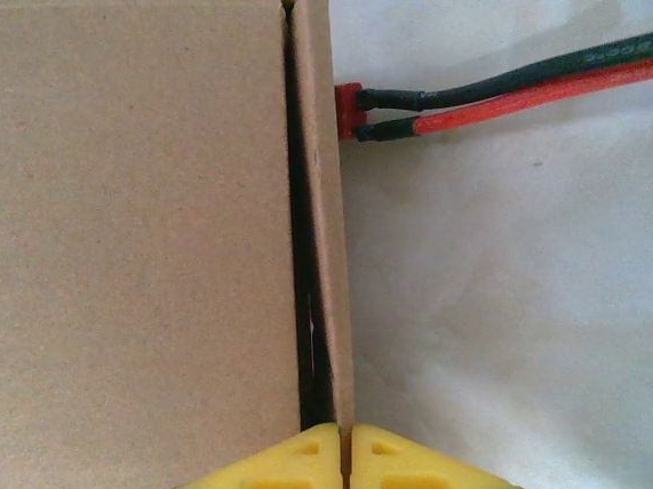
am i left of the box at <164, 282>

no

From the fingertips, how far forward (along the gripper axis) is the red plug at <351, 117>? In m, please.

0.051 metres

How far forward, along the gripper's axis, is the box at <164, 282> from the tips of the jaws? In m, please.

0.013 metres

